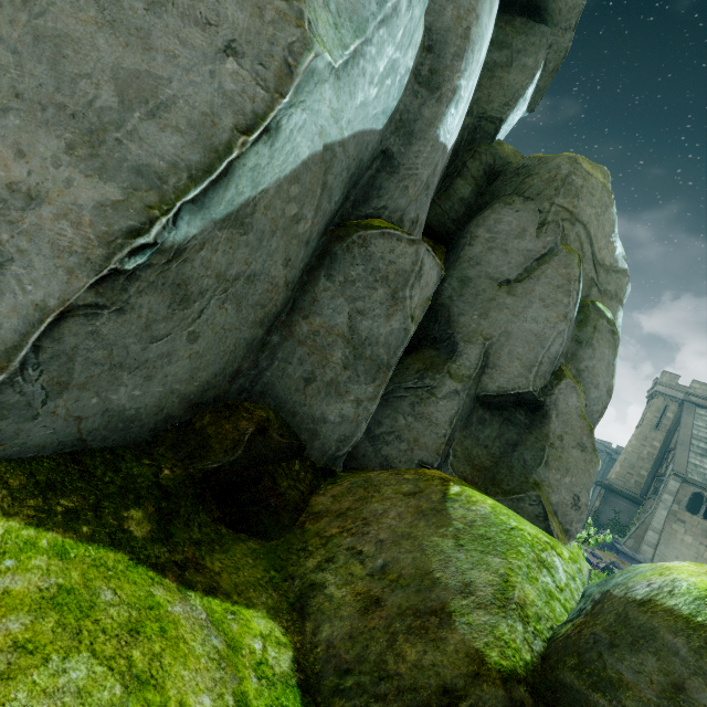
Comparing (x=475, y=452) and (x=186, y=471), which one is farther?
(x=475, y=452)

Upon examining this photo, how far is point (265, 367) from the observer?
177 inches

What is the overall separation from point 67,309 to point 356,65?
3342mm

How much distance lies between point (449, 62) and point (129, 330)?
18.2 ft

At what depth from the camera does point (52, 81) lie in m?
2.29

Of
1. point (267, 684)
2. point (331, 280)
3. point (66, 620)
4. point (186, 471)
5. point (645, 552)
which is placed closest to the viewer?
point (66, 620)

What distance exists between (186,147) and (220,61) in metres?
0.68

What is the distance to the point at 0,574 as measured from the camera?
1.81 metres

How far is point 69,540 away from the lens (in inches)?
87.1

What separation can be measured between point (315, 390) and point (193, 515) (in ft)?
6.80

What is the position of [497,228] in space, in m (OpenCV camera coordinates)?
(3.01, -2.62, 7.39)

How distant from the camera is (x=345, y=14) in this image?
10.4 ft

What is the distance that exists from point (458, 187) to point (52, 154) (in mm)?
7944

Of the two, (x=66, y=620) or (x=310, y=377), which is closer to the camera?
(x=66, y=620)

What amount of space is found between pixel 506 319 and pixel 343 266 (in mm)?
3437

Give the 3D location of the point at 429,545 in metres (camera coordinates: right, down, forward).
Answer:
(0.68, 1.73, 3.19)

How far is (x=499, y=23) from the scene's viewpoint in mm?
8117

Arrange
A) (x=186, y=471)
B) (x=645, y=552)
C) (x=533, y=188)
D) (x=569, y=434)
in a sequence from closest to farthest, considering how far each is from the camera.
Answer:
(x=186, y=471), (x=569, y=434), (x=533, y=188), (x=645, y=552)

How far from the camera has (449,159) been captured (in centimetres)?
838

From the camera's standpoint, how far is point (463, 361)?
250 inches

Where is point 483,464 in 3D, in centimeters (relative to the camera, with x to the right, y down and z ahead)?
(224, 192, 611)

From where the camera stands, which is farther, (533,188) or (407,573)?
(533,188)

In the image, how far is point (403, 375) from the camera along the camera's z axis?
21.7 ft
